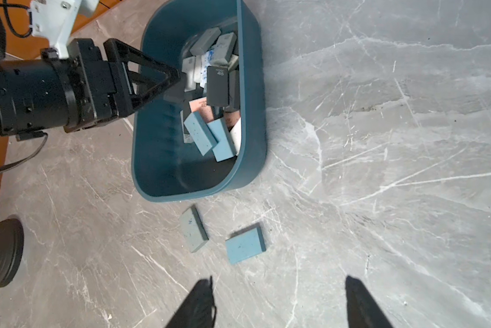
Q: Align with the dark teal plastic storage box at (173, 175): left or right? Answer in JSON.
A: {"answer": "left"}
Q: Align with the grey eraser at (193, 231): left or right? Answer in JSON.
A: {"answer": "left"}
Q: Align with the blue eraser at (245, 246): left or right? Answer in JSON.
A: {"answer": "left"}
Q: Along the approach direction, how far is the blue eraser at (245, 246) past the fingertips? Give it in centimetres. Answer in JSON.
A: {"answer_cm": 17.0}
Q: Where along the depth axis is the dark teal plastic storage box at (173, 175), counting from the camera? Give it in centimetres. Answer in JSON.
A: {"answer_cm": 38.7}
